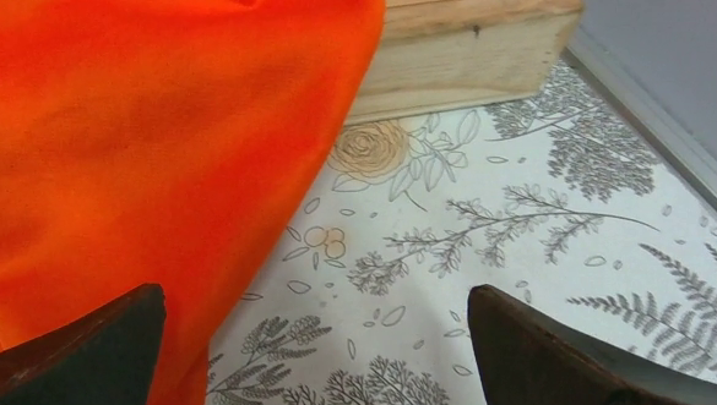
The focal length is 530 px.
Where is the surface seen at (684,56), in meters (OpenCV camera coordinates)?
(0.151, -0.067, 0.261)

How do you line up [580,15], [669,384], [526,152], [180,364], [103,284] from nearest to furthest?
[669,384]
[180,364]
[103,284]
[580,15]
[526,152]

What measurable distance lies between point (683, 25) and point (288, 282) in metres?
0.217

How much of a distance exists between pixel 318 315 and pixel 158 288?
7.6 centimetres

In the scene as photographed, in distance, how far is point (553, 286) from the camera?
0.713 ft

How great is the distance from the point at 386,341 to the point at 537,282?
0.220ft

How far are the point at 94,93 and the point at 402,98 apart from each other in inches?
4.87

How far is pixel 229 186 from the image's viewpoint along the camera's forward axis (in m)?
0.188

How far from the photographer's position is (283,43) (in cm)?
19.4

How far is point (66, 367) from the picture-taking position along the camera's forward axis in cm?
8.8

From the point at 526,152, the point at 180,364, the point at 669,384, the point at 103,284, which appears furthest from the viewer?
the point at 526,152

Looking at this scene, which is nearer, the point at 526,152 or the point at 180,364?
the point at 180,364

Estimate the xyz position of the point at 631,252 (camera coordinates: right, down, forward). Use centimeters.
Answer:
(11.3, 2.1, 22.8)

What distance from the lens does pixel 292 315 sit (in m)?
0.202

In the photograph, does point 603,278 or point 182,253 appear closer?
point 182,253

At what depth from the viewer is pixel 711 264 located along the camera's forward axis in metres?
0.229

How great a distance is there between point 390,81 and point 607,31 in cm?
13.4

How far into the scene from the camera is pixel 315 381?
0.627ft

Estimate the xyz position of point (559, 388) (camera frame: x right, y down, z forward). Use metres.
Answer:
(0.036, 0.033, 0.096)

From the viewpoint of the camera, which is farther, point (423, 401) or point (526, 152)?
point (526, 152)

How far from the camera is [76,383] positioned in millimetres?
92

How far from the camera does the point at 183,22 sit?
7.80 inches

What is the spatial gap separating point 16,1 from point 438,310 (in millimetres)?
195
